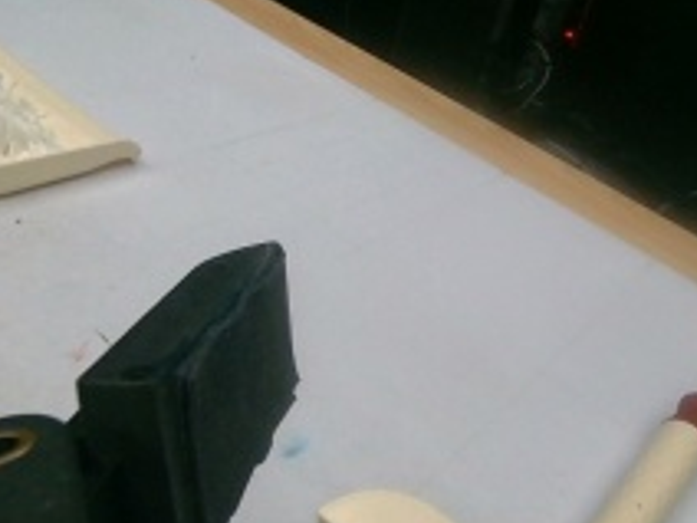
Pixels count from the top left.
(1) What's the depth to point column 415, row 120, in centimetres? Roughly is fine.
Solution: Roughly 57 cm from the viewpoint.
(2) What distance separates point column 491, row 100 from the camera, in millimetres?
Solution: It's 1879 mm away.
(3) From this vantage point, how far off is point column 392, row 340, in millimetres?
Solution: 341 mm.
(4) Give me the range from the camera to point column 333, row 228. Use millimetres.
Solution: Roughly 405 mm from the viewpoint.
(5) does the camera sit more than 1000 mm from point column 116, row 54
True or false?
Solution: False
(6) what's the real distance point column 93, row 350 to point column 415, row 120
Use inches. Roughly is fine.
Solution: Straight line: 13 in.
